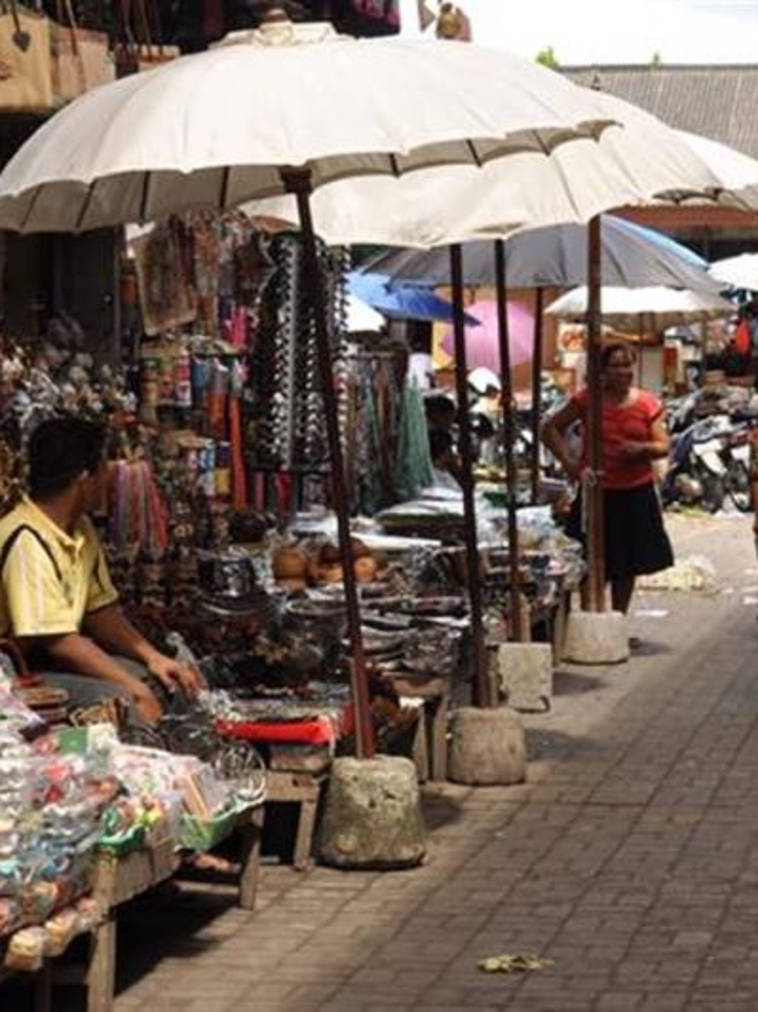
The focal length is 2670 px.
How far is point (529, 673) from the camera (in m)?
13.47
